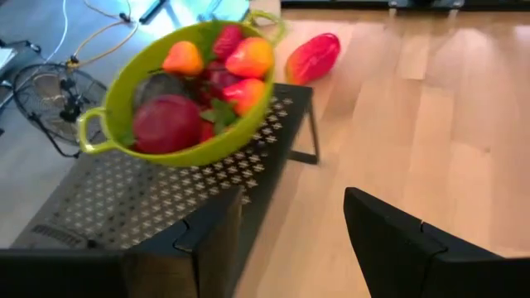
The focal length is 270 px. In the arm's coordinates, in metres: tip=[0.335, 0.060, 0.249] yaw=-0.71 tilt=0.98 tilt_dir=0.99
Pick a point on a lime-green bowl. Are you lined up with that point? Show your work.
Lime-green bowl: at (207, 152)
Where the gripper would land if it went straight down: (318, 291)
Error right in the image ≈ -0.062 m
Error up in the image ≈ 0.060 m
Image right, in the arm's axes = (cos(yaw), sin(yaw)) = (cos(-0.71), sin(-0.71)) = (0.758, -0.652)
Image up, in the arm's axes = (-sin(yaw), cos(yaw)) = (0.652, 0.758)
Move = error right × image right + error up × image up = -0.062 × (0.758, -0.652) + 0.060 × (0.652, 0.758) = (-0.008, 0.086) m
New position = tip + move = (0.335, 0.060) + (-0.008, 0.086) = (0.327, 0.146) m
Length of the move = √((-0.008)² + 0.086²) = 0.086 m
Lined up (within 0.02 m)? 0.086 ≥ 0.02, so no
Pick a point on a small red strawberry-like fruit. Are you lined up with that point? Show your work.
Small red strawberry-like fruit: at (228, 40)
Where the gripper would land if it went straight down: (318, 291)
Error right in the image ≈ -0.051 m
Error up in the image ≈ 0.170 m
Image right, in the arm's axes = (cos(yaw), sin(yaw)) = (cos(-0.71), sin(-0.71)) = (0.758, -0.652)
Image up, in the arm's axes = (-sin(yaw), cos(yaw)) = (0.652, 0.758)
Move = error right × image right + error up × image up = -0.051 × (0.758, -0.652) + 0.170 × (0.652, 0.758) = (0.072, 0.162) m
New position = tip + move = (0.335, 0.060) + (0.072, 0.162) = (0.407, 0.222) m
Length of the move = √(0.072² + 0.162²) = 0.177 m
Lined up (within 0.02 m)? 0.177 ≥ 0.02, so no
